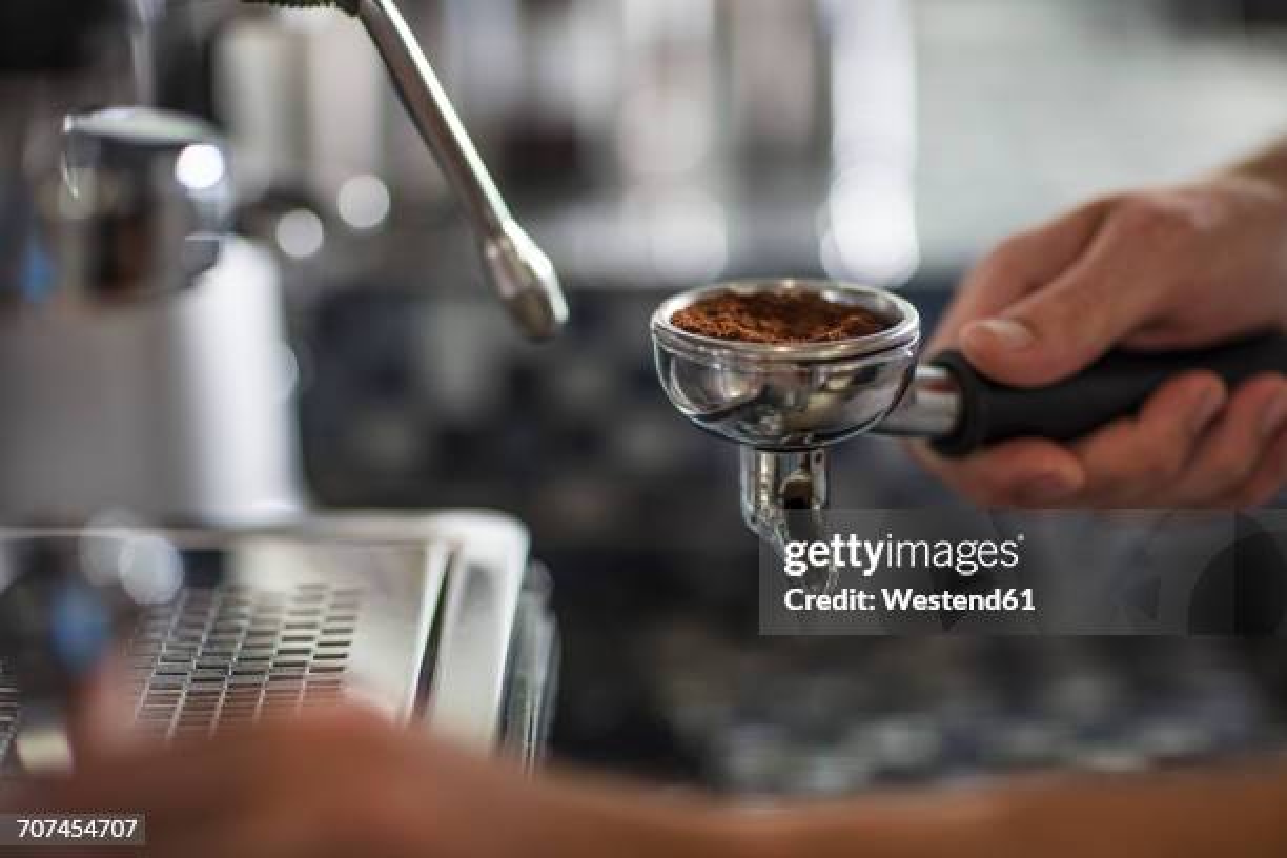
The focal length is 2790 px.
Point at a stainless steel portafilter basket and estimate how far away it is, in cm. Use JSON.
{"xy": [787, 396], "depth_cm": 71.4}
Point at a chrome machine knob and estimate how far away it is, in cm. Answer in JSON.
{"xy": [137, 202], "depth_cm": 91.2}
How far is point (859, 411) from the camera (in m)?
0.73
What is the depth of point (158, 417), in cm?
109.8
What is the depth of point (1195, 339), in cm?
87.0
